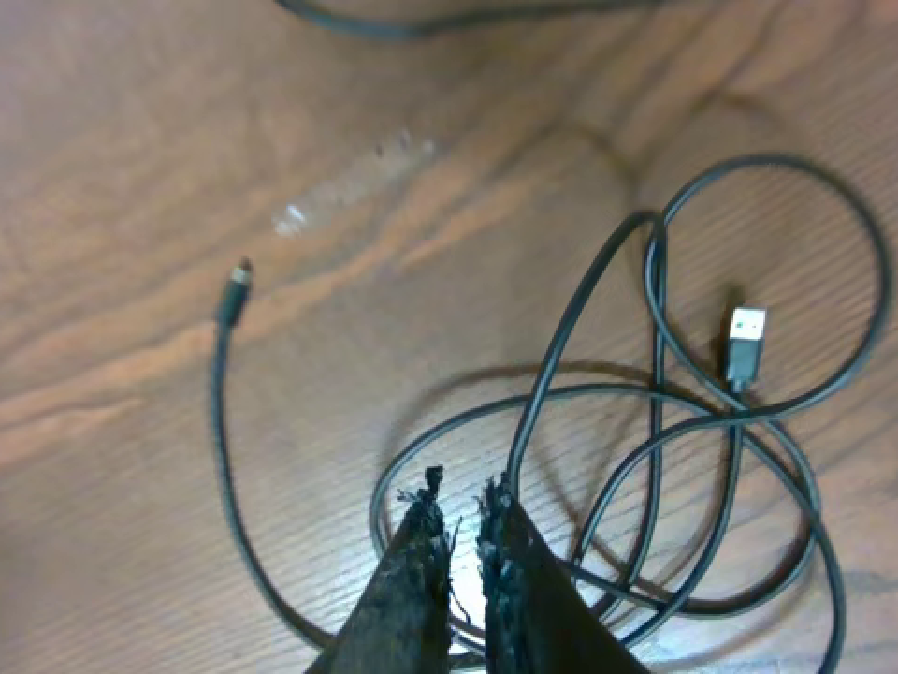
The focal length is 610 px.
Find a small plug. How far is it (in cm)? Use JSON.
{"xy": [747, 321], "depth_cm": 24.3}
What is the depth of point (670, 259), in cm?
25.9
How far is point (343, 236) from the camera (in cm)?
27.7
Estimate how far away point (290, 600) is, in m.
0.28
